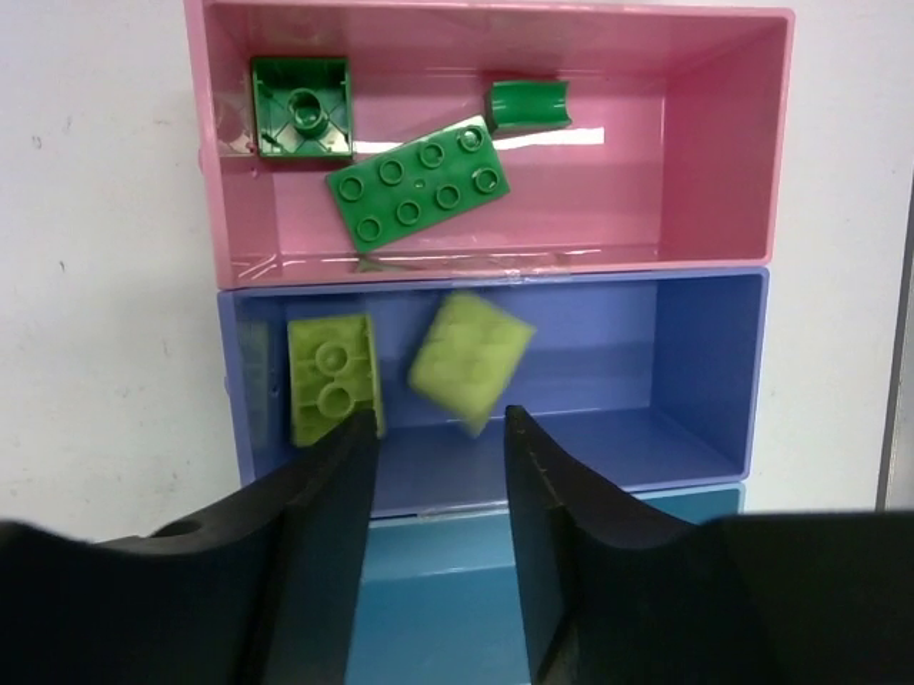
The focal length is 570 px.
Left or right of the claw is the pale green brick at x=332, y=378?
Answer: left
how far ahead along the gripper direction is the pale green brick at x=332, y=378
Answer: ~4.7 cm
